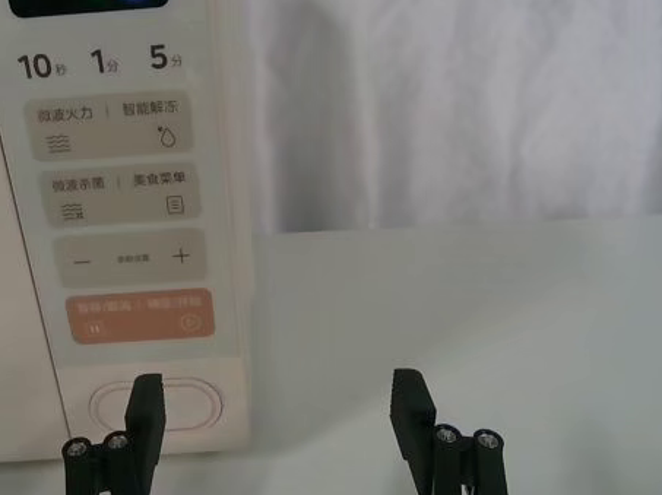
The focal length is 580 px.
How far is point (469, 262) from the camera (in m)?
0.437
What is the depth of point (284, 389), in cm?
32.0
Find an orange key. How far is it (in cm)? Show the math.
Pixel: (138, 314)
Endpoints: (68, 321), (214, 312)
Apparent span = √((214 - 68)² + (321 - 312)²) = 146 px
Physical span ≈ 6.0 cm
Depth = focal length × physical span / apparent span = 580 × 6.0 / 146 = 23.8 cm
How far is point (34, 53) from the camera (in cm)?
19.6
